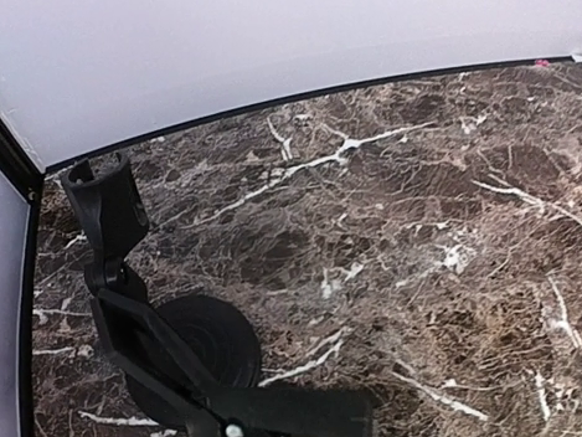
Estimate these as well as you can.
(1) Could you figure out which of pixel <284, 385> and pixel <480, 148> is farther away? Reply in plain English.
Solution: That would be pixel <480, 148>.
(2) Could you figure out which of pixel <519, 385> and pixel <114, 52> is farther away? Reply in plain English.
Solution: That would be pixel <114, 52>.
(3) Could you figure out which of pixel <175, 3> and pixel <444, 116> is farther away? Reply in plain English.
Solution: That would be pixel <444, 116>.
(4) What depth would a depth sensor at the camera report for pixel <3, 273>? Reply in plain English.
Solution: Approximately 15.6 inches.
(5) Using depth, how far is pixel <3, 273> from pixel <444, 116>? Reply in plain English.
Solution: It comes to 20.8 inches.
